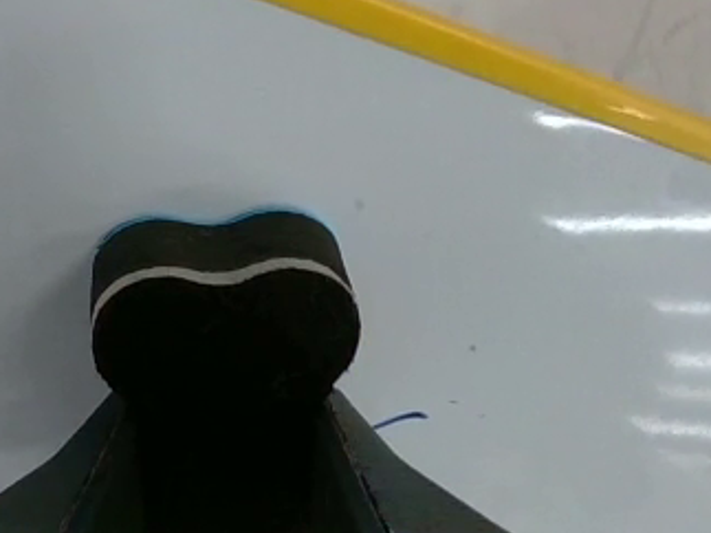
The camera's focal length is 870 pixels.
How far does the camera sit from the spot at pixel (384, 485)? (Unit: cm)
10.0 cm

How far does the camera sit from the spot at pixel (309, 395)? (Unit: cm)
13.6 cm

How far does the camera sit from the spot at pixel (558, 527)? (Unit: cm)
18.5 cm

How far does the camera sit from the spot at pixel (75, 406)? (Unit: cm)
14.9 cm

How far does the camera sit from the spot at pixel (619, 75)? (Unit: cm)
33.9 cm

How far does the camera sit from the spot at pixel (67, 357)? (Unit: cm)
14.3 cm

